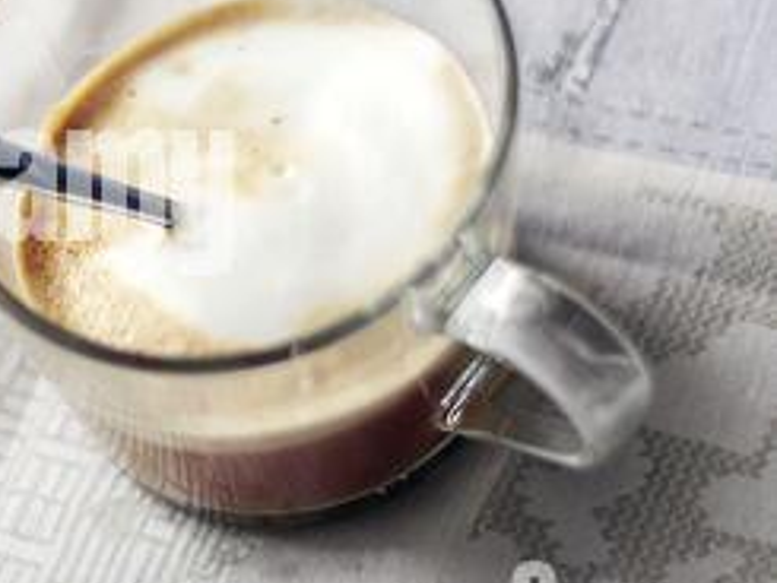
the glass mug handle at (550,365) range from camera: 47.5 centimetres
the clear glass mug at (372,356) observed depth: 48.9 centimetres
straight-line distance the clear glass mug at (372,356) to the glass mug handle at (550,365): 2.9 centimetres
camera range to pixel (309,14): 53.6 centimetres
